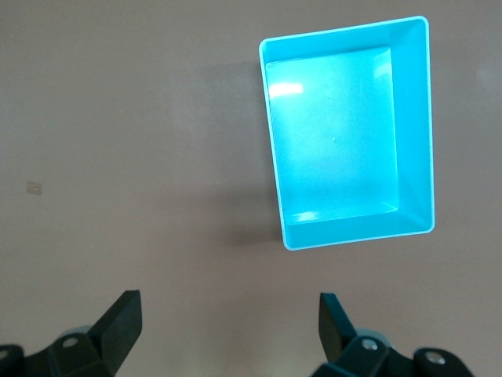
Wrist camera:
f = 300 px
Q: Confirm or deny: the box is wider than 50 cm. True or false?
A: false
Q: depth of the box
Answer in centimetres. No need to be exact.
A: 48 cm
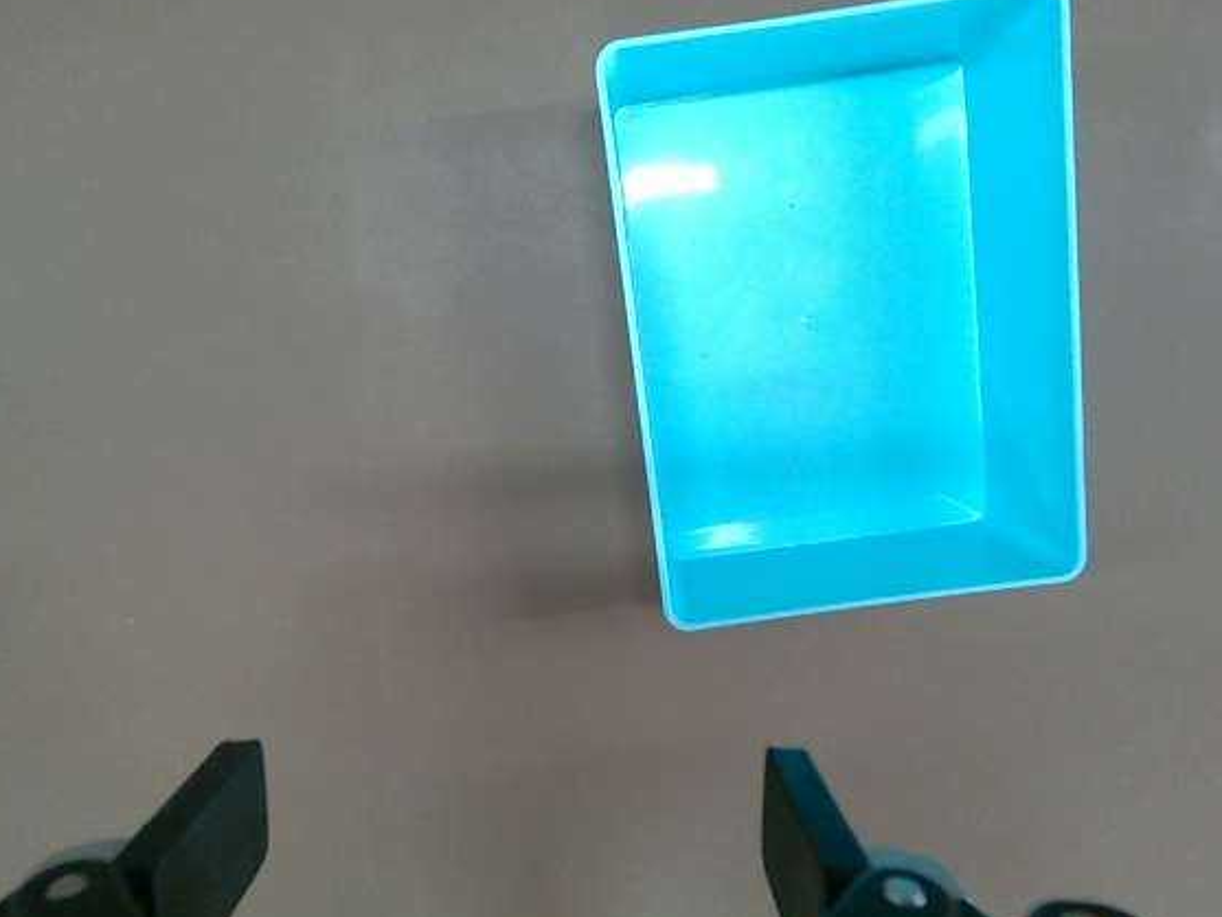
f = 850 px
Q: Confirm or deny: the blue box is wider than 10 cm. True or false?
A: true
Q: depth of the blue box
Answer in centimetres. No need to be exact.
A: 55 cm
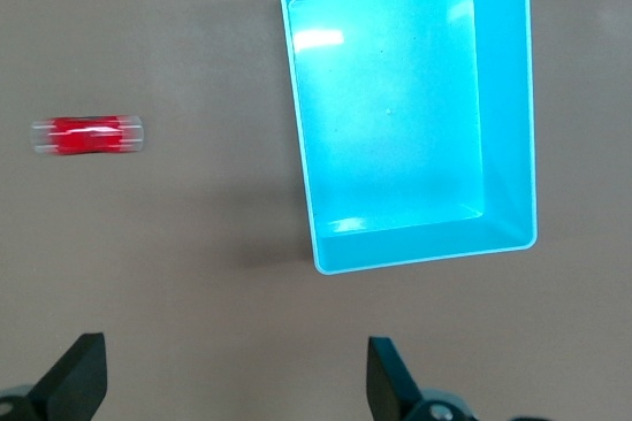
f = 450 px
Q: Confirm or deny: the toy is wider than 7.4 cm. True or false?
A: false
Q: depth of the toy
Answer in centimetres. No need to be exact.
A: 55 cm
